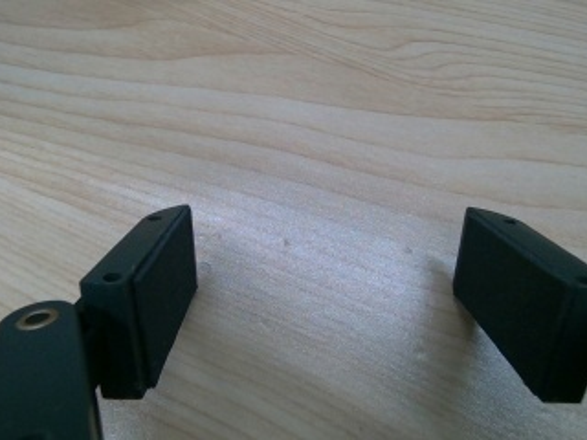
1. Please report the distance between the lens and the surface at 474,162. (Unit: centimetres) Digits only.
12.3
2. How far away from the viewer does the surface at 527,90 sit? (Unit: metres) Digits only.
0.138
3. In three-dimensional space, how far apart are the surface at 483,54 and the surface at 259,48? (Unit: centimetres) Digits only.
8.3
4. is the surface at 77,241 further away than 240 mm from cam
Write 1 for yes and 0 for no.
0
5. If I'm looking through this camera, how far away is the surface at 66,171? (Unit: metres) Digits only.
0.120
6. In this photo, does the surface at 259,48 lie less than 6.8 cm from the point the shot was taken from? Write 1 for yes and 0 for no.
0
